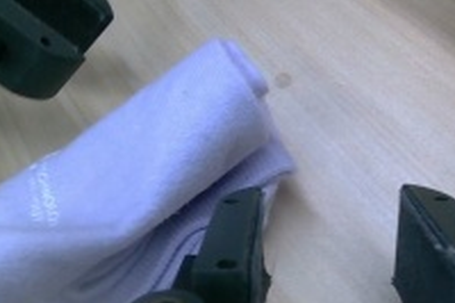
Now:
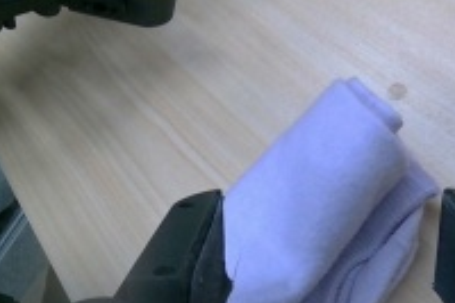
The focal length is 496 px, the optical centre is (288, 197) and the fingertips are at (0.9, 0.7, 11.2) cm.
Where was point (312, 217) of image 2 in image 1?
[155, 161]
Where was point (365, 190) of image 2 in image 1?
[215, 143]
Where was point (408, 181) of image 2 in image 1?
[266, 153]
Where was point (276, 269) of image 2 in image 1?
[110, 210]
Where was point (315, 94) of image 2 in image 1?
[192, 49]
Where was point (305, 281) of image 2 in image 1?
[136, 224]
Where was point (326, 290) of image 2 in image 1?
[163, 249]
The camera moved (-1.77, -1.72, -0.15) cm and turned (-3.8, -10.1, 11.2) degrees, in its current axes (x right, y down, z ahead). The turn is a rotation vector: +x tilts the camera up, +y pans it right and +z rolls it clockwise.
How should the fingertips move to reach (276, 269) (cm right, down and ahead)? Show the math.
Same point in image 1: (110, 210)
Lens distortion: small
Corrected for the turn = (110, 210) rotated by (3.8, 10.1, -11.2) degrees = (206, 202)
Parallax in x = 206 - 276 = -70 px
Pixels from centre = 206 - 288 = -82 px
Depth = (focal length × move right - pixels from centre × move ahead) / parallax = (496 × (-1.77) - (-82) × (-0.15)) / (-70) = (-877.92 - 12.3) / (-70) = -890.22 / (-70) = 12.7 cm
Right of the camera = (x - centre x) × depth / focal length = (276 - 288) × 12.7 / 496 = -0.3 cm
Down from the camera = (y - centre y) × depth / focal length = (269 - 197) × 12.7 / 496 = 1.8 cm
From the fingertips = (right, down, depth) - fingertips = (-0.3, 1.8, 12.7) - (0.9, 0.7, 11.2) = (-1.2, 1.1, 1.5) cm
Between the fingers? maybe
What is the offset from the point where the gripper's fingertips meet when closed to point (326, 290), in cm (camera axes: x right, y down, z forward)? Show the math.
Same point in image 1: (163, 249)
Lens distortion: small
Corrected for the turn = (163, 249) rotated by (3.8, 10.1, -11.2) degrees = (262, 229)
Parallax in x = 262 - 326 = -64 px
Pixels from centre = 262 - 288 = -26 px
Depth = (focal length × move right - pixels from centre × move ahead) / parallax = (496 × (-1.77) - (-26) × (-0.15)) / (-64) = (-877.92 - 3.9) / (-64) = -881.82 / (-64) = 13.8 cm
Right of the camera = (x - centre x) × depth / focal length = (326 - 288) × 13.8 / 496 = 1.1 cm
Down from the camera = (y - centre y) × depth / focal length = (290 - 197) × 13.8 / 496 = 2.6 cm
From the fingertips = (right, down, depth) - fingertips = (1.1, 2.6, 13.8) - (0.9, 0.7, 11.2) = (0.2, 1.9, 2.6) cm
Between the fingers? no
